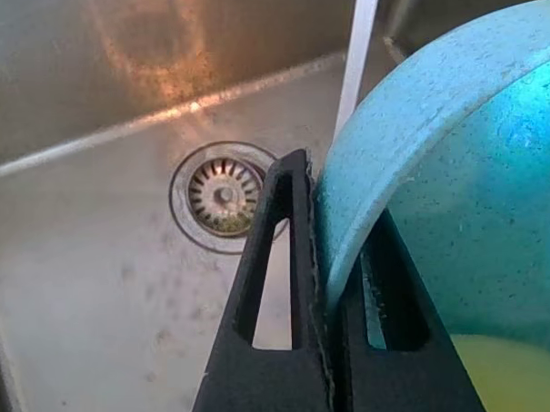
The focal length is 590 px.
Prompt: What's the depth of the sink at <54, 136> in this frame?
A) 588.6 centimetres B) 55.6 centimetres C) 268.0 centimetres D) 122.0 centimetres
Response: B)

Prompt: Looking at this photo, is the surface at <105, 147> or the surface at <13, 78> farther from where the picture was taken?
A) the surface at <105, 147> B) the surface at <13, 78>
Response: A)

Prompt: How far from the sink at <54, 136> is the surface at <191, 291>?
A) 75.9 centimetres B) 19.8 centimetres C) 38.7 centimetres D) 148.8 centimetres
Response: B)

Prompt: Tell me the distance between the camera and the surface at <265, 70>.
A) 122.0 centimetres B) 242.6 centimetres C) 61.4 centimetres D) 482.4 centimetres
Response: C)

Prompt: Could you estimate how far the surface at <261, 122> is from the camera?
A) 196.6 centimetres B) 33.5 centimetres C) 109.0 centimetres D) 60.4 centimetres
Response: D)

Prompt: How far apart are the surface at <13, 78> and the surface at <105, 147> in real space, point to point?
A) 12.3 centimetres B) 5.2 centimetres C) 3.4 centimetres D) 8.0 centimetres
Response: A)

Prompt: Please verify whether the lens is less than 30 centimetres from the surface at <130, 52>.
A) No B) Yes
Response: A)

Prompt: Quick check: how far is the surface at <261, 122> from the surface at <130, 52>?
A) 7.3 centimetres B) 69.2 centimetres C) 15.5 centimetres D) 32.7 centimetres
Response: C)

